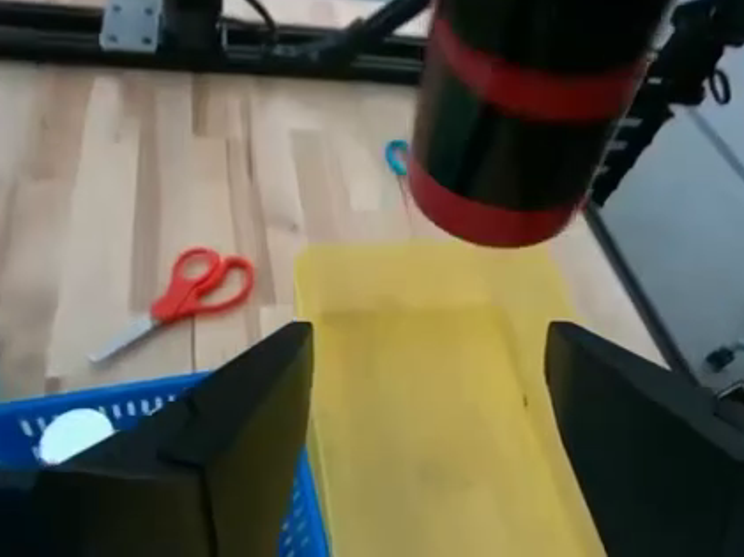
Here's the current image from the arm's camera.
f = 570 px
- If the gripper wants to line up with the blue basket at x=7, y=425, which way should it move laterally?
- left
- Is the gripper located left or right of the yellow tray at x=439, y=457 in the camera view?
- left
